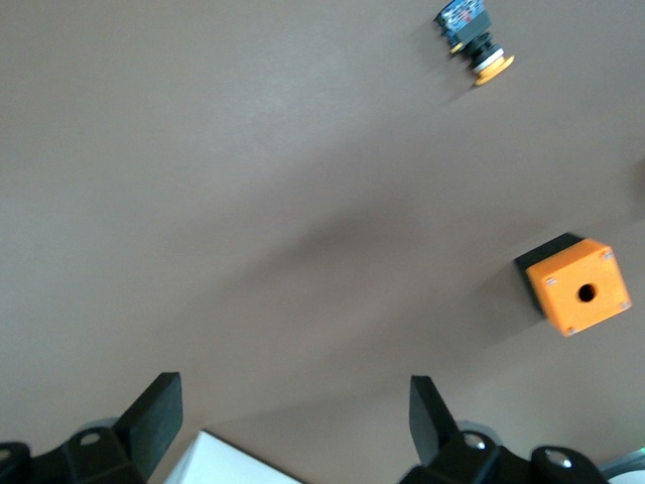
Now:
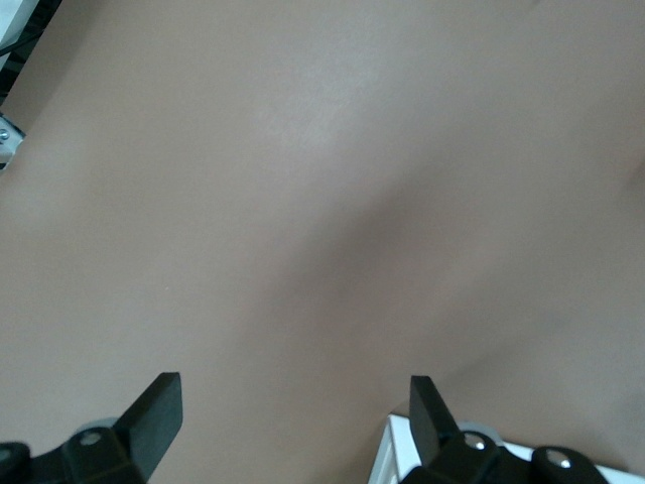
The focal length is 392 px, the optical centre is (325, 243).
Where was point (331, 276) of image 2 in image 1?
[180, 282]
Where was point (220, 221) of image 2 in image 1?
[79, 189]
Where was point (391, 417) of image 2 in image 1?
[201, 434]
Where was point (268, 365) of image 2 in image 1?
[90, 348]
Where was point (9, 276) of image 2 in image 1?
out of view
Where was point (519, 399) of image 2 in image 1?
[325, 448]
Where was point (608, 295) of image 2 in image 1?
hidden
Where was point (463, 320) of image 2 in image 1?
[295, 363]
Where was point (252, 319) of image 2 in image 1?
[86, 298]
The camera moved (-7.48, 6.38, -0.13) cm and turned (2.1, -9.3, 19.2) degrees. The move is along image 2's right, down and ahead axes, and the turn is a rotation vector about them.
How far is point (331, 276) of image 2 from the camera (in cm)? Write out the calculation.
Match in image 1: (180, 282)
Lens distortion: small
Corrected for the turn = (180, 282) rotated by (-2.1, 9.3, -19.2) degrees = (269, 328)
Shift in x = 269 - 331 = -62 px
Pixels from centre = 269 - 325 = -56 px
Depth = (focal length * move right - pixels from centre * move ahead) / shift = (392 * (-7.48) - (-56) * (-0.13)) / (-62) = (-2932.16 - 7.28) / (-62) = -2939.44 / (-62) = 47.4 cm
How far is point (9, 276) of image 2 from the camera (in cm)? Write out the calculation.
Match in image 1: out of view, so can't triangulate
Estimated depth ≈ 49.5 cm
